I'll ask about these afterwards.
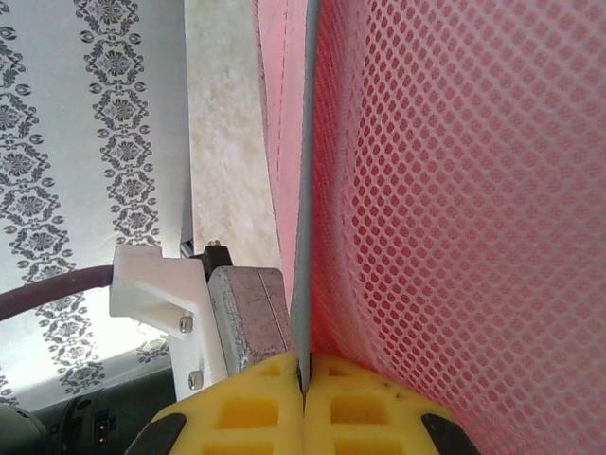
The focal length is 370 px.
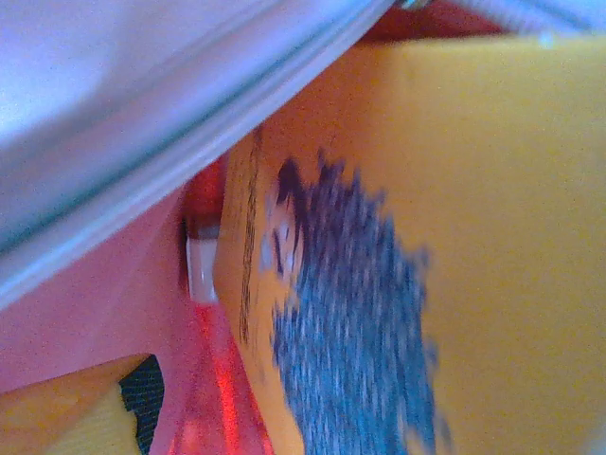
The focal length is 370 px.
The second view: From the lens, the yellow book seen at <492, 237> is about 2.6 inches away.
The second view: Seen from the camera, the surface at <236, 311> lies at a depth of 7.2 inches.
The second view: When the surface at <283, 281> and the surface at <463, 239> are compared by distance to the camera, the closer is the surface at <463, 239>.
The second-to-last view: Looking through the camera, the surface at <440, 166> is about 2.7 inches away.
